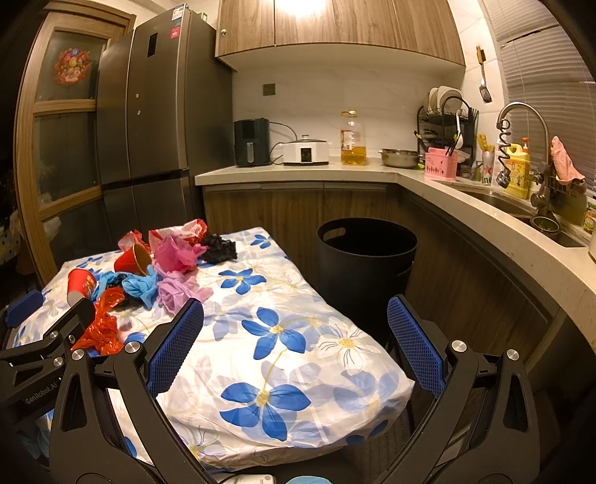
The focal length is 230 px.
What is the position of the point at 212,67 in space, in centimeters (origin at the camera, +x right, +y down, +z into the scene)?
(-49.2, -99.7, 99.5)

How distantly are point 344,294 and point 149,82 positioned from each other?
4.063 feet

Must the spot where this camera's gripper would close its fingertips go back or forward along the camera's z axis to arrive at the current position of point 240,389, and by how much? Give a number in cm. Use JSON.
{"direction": "forward", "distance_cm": 9.8}

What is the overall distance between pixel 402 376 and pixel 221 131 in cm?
147.4

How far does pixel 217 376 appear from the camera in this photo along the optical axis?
0.241 meters

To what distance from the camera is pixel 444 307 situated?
1.660 ft

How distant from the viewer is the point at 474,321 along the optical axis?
0.355m

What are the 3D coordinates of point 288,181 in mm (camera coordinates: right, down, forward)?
(-30, -250, 1011)

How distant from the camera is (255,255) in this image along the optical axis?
571 millimetres

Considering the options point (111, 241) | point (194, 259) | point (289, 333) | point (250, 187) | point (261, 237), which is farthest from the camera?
point (111, 241)

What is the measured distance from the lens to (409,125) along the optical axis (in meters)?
1.294

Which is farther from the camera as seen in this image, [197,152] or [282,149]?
[282,149]

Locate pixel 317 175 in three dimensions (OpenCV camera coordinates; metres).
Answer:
(0.097, -0.269, 0.972)

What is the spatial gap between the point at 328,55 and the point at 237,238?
1253 mm

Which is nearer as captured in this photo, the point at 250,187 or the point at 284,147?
the point at 250,187

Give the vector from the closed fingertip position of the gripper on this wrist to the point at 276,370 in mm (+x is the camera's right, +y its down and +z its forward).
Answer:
(-26, 133, 123)

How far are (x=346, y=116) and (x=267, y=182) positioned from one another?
25.24 inches

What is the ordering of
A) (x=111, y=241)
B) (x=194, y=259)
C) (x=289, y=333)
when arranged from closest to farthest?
(x=289, y=333)
(x=194, y=259)
(x=111, y=241)

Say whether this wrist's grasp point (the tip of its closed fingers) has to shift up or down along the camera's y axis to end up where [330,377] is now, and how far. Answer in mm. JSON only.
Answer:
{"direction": "down", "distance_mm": 138}

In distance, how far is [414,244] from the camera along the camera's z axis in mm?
440

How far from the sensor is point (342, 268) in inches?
15.90

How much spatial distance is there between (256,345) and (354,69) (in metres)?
1.650

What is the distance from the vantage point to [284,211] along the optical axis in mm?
1066

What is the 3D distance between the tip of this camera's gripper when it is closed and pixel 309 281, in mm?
1085

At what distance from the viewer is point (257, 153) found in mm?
1265

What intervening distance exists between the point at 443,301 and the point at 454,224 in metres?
0.213
